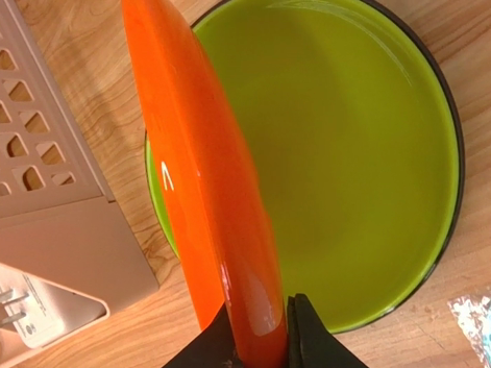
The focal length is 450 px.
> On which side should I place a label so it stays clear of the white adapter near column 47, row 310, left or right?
right
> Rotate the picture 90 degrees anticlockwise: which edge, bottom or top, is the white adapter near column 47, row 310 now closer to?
bottom
